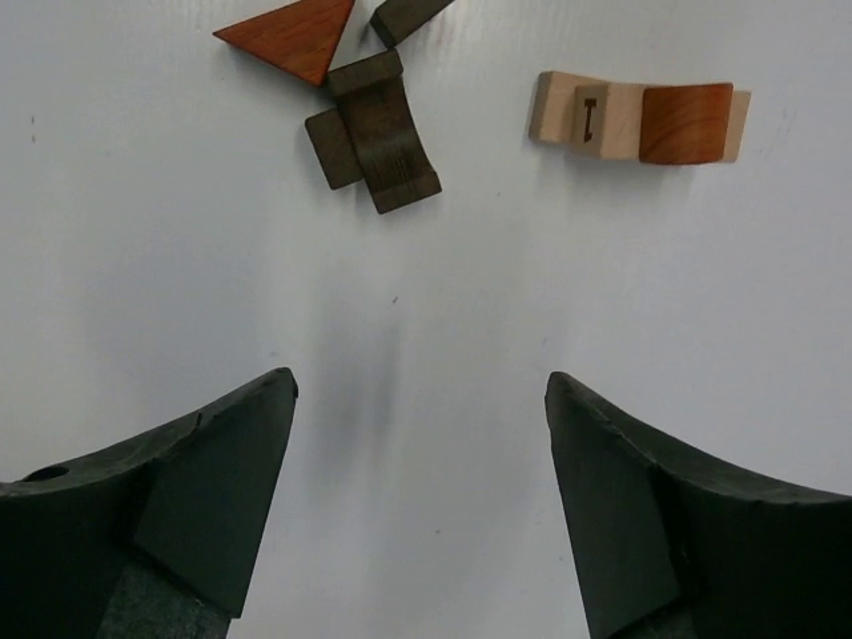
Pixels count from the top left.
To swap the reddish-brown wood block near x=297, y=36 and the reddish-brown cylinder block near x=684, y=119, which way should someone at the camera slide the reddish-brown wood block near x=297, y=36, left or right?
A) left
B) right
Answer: B)
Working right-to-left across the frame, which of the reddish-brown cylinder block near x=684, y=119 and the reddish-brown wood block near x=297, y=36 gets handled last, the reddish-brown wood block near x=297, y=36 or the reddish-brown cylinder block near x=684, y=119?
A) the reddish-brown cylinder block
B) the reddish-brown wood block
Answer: B)
